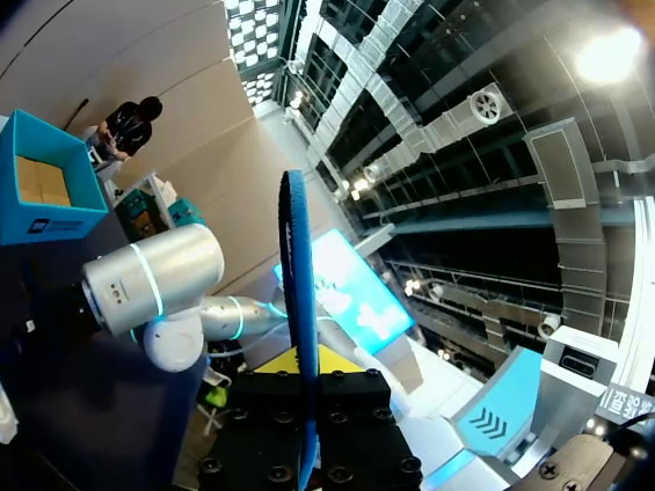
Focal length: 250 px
<question>Verify: the spot at (492, 182) has smaller depth from the camera than the spot at (232, 213). (yes/no)</question>
<answer>no</answer>
<question>Looking at this photo, what's the depth of the spot at (293, 153)? In feet, please.</question>
<answer>26.0</answer>
<question>which is deeper the spot at (165, 390) or the spot at (428, 137)</question>
<answer>spot at (428, 137)</answer>
<question>Of the spot at (318, 85) and the spot at (450, 298), which has the smaller depth?</question>
<answer>spot at (318, 85)</answer>
